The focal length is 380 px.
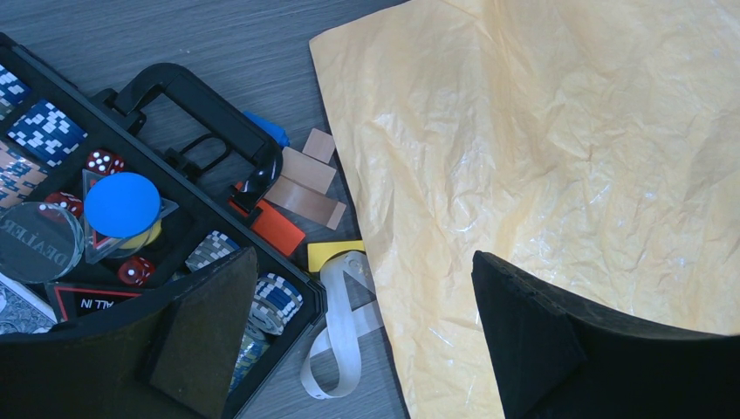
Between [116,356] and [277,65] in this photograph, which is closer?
[116,356]

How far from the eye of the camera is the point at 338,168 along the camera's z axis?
35.9cm

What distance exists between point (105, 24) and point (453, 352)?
0.441 meters

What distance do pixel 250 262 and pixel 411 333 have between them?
231mm

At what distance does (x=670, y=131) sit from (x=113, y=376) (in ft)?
1.719

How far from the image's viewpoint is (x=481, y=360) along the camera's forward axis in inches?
13.98

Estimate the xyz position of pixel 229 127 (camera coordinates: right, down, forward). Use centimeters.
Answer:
(-11.3, -6.7, 30.4)

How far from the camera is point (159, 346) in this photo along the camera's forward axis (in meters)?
0.080

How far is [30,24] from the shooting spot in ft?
1.093

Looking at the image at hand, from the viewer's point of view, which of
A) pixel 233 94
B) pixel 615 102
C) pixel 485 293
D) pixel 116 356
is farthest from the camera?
pixel 615 102

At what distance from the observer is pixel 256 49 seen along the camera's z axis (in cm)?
36.0

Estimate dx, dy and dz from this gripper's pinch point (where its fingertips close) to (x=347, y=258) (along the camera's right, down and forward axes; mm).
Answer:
(-17, 26, 196)

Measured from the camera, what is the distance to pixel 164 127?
340 mm

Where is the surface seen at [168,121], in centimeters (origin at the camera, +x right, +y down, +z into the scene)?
(-18.3, -8.0, 34.1)

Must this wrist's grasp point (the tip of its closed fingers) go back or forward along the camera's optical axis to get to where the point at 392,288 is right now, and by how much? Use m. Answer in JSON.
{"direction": "forward", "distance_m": 0.185}

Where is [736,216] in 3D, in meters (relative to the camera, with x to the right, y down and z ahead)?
(0.397, 0.006, 0.405)

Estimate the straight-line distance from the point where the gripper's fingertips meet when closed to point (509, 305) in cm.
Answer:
5.9

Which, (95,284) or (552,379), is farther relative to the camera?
(95,284)

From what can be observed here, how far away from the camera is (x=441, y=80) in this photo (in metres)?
0.347

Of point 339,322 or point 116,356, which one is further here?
point 339,322

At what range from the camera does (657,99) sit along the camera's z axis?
41.3 cm

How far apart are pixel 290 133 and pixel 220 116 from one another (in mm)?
70

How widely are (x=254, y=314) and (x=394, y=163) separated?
0.568 feet

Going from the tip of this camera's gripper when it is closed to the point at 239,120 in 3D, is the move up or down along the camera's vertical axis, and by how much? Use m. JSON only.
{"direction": "up", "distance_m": 0.092}

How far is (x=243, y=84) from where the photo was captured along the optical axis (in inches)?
13.97

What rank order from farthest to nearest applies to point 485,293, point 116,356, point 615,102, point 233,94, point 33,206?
point 615,102 > point 233,94 > point 33,206 > point 485,293 > point 116,356

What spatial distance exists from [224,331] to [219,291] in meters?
0.014
